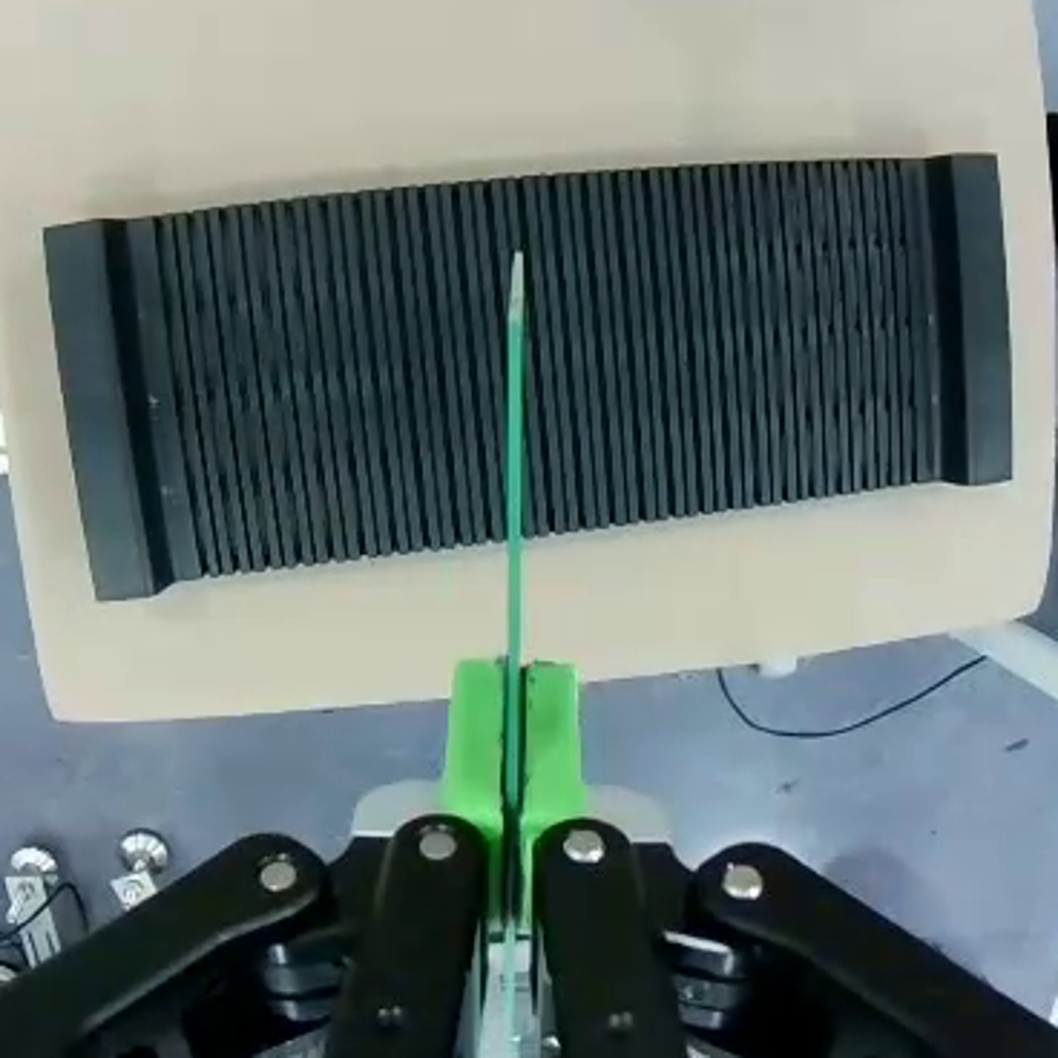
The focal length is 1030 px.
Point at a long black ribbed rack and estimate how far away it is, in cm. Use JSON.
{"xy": [760, 332], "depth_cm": 51.1}
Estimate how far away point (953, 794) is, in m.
1.632
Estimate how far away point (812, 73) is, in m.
0.517
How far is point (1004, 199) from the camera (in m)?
0.542
